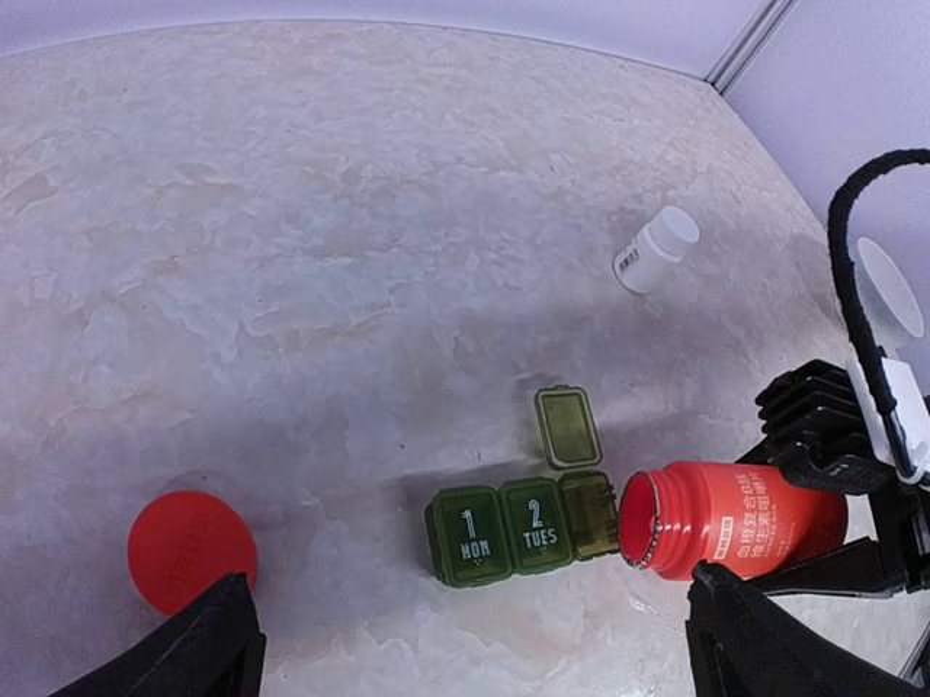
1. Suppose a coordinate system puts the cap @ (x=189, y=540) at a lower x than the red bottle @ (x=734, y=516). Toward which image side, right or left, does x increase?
right
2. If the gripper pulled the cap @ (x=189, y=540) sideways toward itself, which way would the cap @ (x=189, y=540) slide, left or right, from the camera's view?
right
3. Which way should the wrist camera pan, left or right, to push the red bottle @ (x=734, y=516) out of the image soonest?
left
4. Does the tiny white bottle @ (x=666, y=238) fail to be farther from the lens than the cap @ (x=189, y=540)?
no
